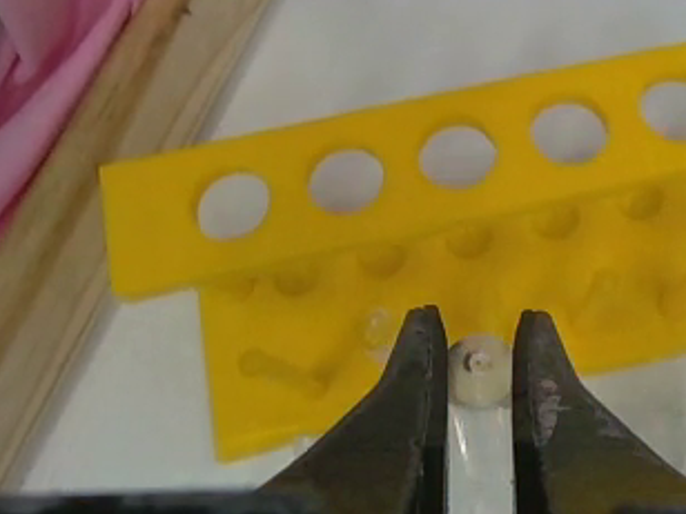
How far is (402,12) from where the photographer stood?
358mm

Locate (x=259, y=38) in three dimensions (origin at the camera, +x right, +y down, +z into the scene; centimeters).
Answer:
(-3.3, -9.0, 36.6)

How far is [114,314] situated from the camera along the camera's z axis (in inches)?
13.50

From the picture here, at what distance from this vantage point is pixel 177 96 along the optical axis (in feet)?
1.086

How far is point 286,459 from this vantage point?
1.038ft

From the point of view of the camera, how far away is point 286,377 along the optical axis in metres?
0.311

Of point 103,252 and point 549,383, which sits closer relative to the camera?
point 549,383

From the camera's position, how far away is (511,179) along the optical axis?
0.775 ft

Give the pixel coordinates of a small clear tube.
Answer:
[477, 368]

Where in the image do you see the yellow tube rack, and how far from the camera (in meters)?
[508, 150], 0.239 meters

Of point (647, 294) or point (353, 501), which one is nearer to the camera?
point (353, 501)

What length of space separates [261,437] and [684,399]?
14.8 cm

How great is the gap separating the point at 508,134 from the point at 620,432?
15.9 cm

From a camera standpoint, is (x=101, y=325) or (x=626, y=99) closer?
(x=626, y=99)

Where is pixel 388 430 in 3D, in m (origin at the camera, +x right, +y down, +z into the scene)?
(0.005, 0.019, 0.095)

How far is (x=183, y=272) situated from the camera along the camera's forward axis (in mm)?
245

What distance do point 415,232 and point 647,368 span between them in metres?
0.119

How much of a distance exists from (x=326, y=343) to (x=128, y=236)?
0.290 feet

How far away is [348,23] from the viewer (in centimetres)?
36.1
